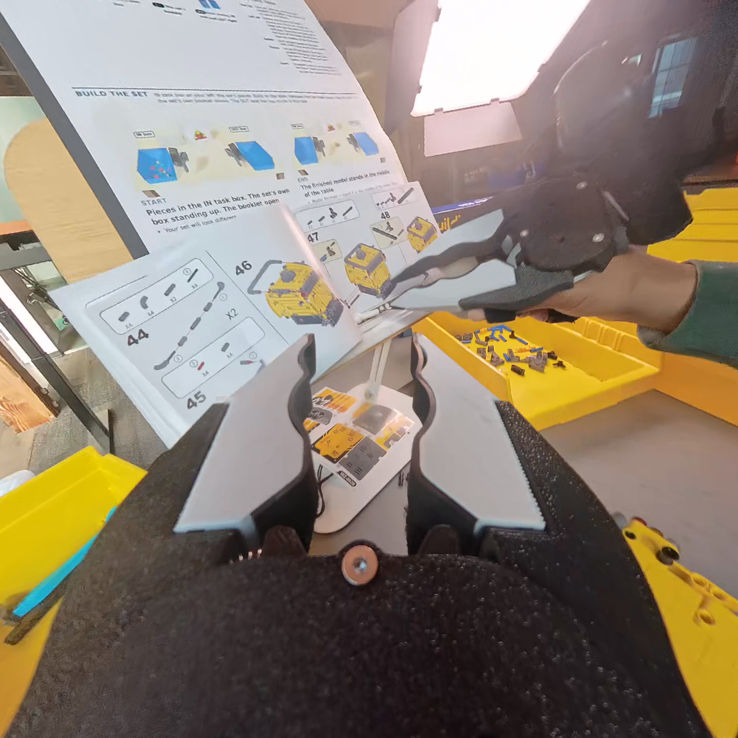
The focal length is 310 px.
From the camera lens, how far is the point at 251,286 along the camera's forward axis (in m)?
0.225

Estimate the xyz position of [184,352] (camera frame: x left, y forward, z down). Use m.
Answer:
(0.122, 0.205, -0.011)

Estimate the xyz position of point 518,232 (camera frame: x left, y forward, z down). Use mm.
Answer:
(-106, 220, -97)

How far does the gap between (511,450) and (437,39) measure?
56.0 centimetres

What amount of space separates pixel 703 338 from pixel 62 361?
3787 millimetres

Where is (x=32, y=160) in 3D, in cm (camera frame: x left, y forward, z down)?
(20.5, 18.9, -12.7)

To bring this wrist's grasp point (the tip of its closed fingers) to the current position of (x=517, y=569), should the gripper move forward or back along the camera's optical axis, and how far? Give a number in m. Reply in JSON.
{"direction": "back", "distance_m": 0.097}

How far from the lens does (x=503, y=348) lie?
1.787ft

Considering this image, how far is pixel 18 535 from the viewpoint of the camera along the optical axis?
11.01 inches

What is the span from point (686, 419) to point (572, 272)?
0.315m

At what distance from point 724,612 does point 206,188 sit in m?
0.414

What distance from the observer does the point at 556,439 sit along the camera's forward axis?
0.368 m

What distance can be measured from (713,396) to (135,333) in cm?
56.7

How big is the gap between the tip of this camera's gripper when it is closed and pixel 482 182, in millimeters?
570

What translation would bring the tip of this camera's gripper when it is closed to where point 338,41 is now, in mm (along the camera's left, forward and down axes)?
(72, 583, -763)

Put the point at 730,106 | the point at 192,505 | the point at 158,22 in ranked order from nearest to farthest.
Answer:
the point at 192,505 < the point at 158,22 < the point at 730,106

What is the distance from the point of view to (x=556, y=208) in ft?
0.683

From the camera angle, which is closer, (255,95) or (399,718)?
(399,718)

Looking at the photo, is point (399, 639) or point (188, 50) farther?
point (188, 50)

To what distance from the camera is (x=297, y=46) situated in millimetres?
317

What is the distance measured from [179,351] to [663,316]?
1.114ft

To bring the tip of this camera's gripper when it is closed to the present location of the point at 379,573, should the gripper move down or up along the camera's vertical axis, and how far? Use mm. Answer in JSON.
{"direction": "down", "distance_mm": 48}

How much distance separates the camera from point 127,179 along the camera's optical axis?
21.2 cm

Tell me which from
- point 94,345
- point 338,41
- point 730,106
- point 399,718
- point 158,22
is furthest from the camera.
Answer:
point 730,106

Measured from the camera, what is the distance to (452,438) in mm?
82

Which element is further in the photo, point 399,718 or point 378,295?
point 378,295

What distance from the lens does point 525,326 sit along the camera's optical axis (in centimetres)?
55.2
